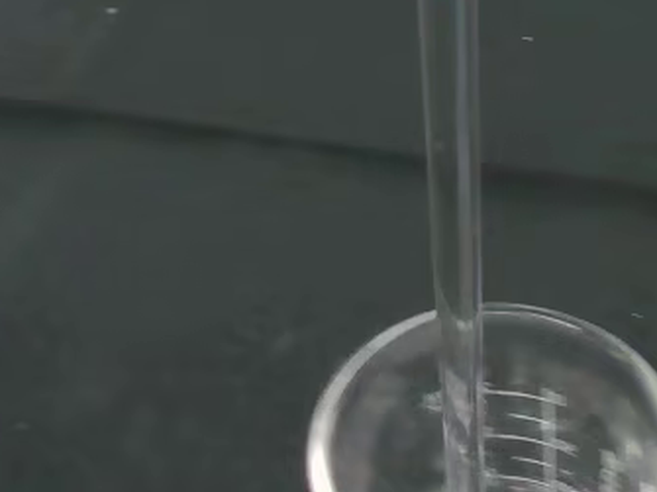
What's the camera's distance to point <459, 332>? 25 centimetres
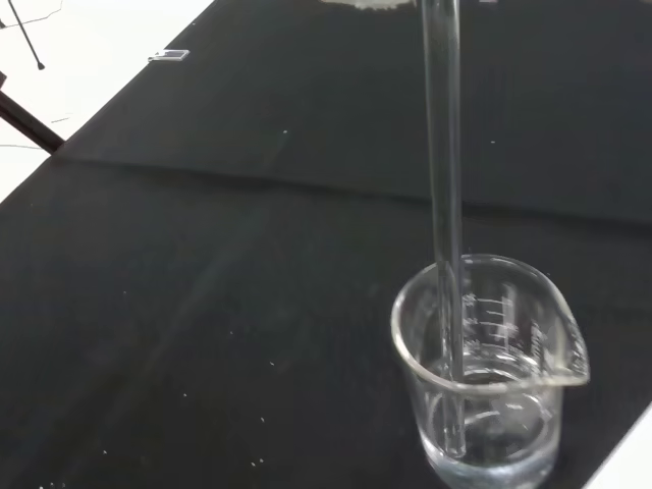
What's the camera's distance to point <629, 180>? 42 centimetres
